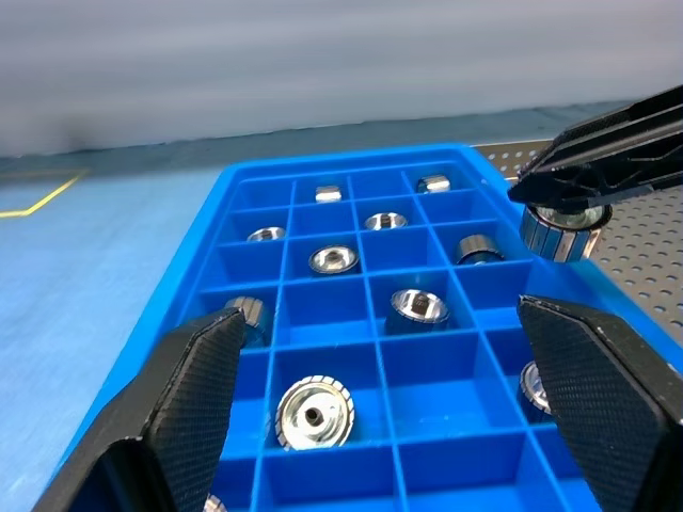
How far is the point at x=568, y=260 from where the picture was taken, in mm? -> 207
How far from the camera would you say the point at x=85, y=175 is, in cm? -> 61.1
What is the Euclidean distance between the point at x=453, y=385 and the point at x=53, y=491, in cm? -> 19.7
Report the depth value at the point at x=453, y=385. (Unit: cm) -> 22.1
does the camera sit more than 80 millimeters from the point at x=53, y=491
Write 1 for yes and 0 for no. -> 0
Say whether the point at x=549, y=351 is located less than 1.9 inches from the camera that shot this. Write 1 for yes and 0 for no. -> 0
